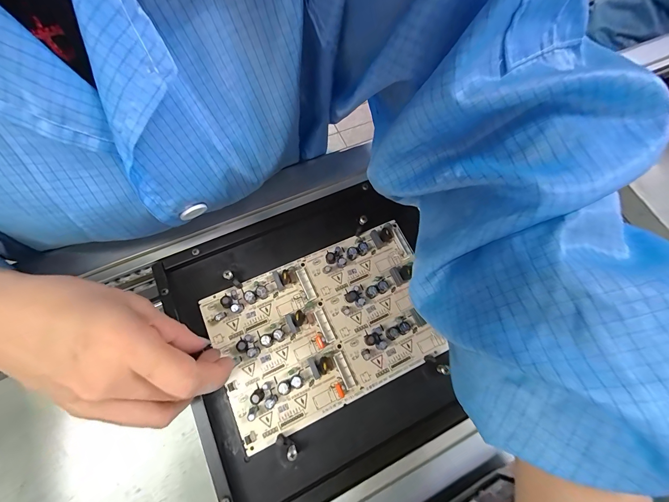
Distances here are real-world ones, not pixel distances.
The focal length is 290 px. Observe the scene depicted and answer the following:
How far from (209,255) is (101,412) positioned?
0.147 m

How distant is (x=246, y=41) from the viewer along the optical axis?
16.9 centimetres

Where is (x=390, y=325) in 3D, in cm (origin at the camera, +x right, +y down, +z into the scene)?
(5.2, 7.0, 26.9)

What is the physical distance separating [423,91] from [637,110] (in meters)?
0.097

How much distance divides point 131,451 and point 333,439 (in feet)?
0.801

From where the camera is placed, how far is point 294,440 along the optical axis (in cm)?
23.6

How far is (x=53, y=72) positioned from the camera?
5.16 inches

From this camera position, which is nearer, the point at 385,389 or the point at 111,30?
the point at 111,30

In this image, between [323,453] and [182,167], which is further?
[323,453]

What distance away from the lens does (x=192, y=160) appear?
0.608 ft

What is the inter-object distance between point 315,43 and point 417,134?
9.2 cm

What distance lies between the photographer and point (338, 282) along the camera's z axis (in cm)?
28.2

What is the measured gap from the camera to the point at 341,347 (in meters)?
0.262

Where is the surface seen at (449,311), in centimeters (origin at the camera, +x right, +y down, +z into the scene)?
(6.3, 3.3, 15.7)

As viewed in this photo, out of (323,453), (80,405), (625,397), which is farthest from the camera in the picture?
(323,453)

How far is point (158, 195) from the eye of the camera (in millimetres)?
188

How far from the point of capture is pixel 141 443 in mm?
320

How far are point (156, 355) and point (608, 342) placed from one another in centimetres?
20.7

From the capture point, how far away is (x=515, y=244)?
134 millimetres

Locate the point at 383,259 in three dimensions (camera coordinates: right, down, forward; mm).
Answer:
(50, 8, 292)

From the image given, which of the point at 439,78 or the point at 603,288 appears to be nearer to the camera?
the point at 603,288

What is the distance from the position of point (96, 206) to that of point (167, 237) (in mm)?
105

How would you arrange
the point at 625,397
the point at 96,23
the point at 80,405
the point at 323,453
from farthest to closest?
the point at 323,453
the point at 80,405
the point at 96,23
the point at 625,397
